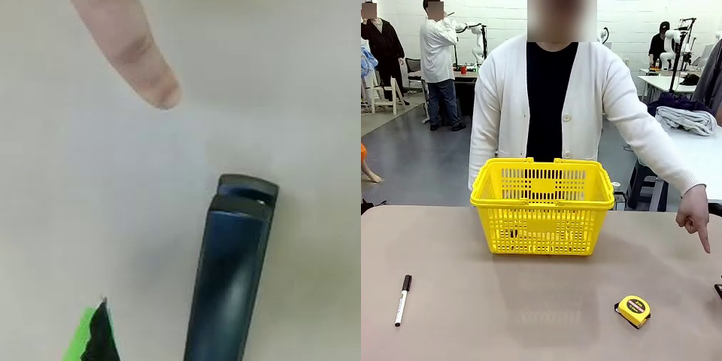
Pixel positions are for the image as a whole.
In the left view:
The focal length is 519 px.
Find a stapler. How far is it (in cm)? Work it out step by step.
Location: (226, 287)
Endpoints: (196, 281), (256, 293)
Apparent size = √((256 − 196)² + (293 − 281)²) = 61 px
Physical size ≈ 2.9 cm
Depth = focal length × physical size / apparent size = 519 × 2.9 / 61 = 24.7 cm
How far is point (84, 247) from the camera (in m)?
0.290
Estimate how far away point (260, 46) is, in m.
0.276
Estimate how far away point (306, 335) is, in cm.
28.3
